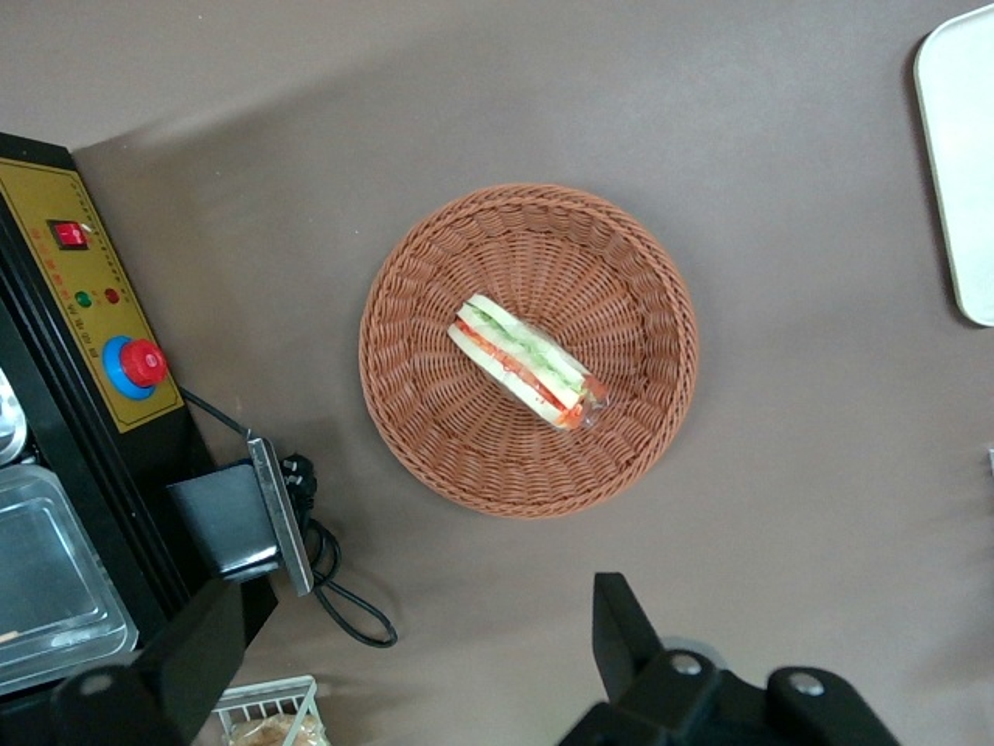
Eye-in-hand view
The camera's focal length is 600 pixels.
What are the coordinates, in cm, of the sandwich in a camera-centered frame with axes x forward, y left, z up?
(47.6, -2.0, 1.5)

